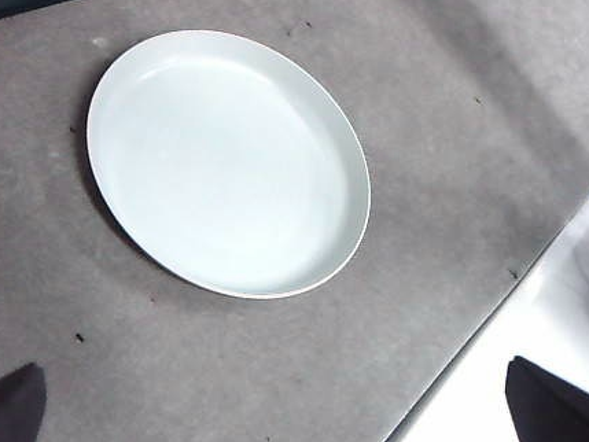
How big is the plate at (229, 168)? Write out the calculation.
Physical span ~ 18.8 cm
Edge pixels: (120, 56), (337, 272)
Span in the image = sqrt((337 - 120)**2 + (272 - 56)**2) = 306 px
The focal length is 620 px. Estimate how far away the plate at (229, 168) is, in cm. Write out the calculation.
Depth = focal length * physical span / span in the image = 620 * 18.8 / 306 = 38.1 cm
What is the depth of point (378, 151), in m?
0.467
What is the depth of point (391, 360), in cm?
39.5
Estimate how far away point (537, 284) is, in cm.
48.5
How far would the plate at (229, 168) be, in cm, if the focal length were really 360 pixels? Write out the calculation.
Depth = focal length * physical span / span in the image = 360 * 18.8 / 306 = 22.1 cm
